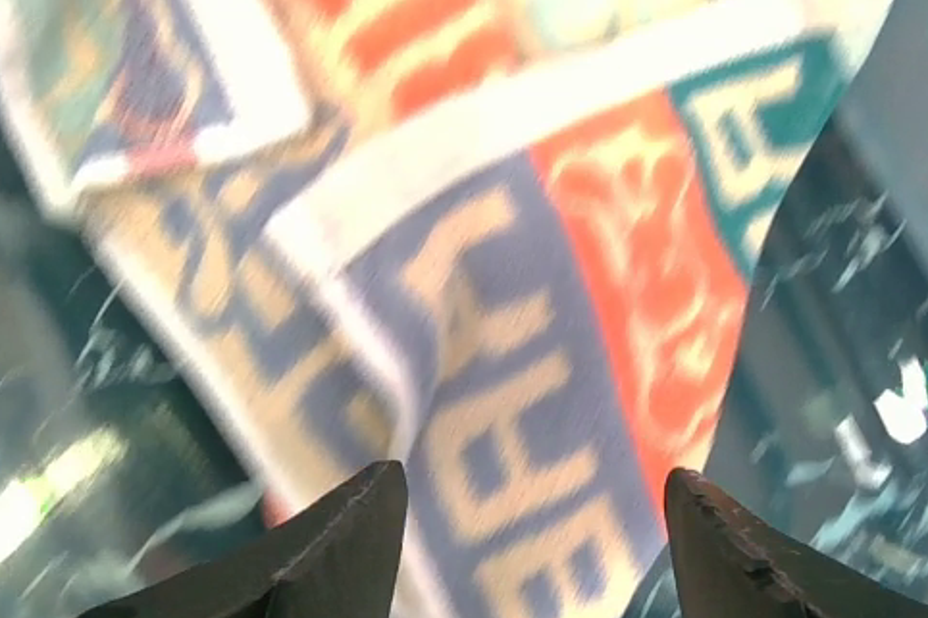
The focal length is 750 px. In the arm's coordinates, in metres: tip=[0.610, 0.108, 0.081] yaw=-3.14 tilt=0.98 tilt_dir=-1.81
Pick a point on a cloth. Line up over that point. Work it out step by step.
Cloth: pixel (141, 52)
Spot straight below the gripper: (491, 486)
Gap right in the image ≈ -0.080 m
Gap up in the image ≈ 0.093 m
Image right, in the arm's axes = (cos(yaw), sin(yaw)) = (cos(-3.14), sin(-3.14)) = (-1.000, -0.002)
Image up, in the arm's axes = (-sin(yaw), cos(yaw)) = (0.002, -1.000)
Move = gap right × image right + gap up × image up = -0.080 × (-1.000, -0.002) + 0.093 × (0.002, -1.000) = (0.080, -0.093) m
New position = tip + move = (0.610, 0.108) + (0.080, -0.093) = (0.690, 0.015) m
Length of the move = √(0.080² + (-0.093)²) = 0.123 m
Lined up before the move (within 0.02 m)? 0.123 ≥ 0.02, so no
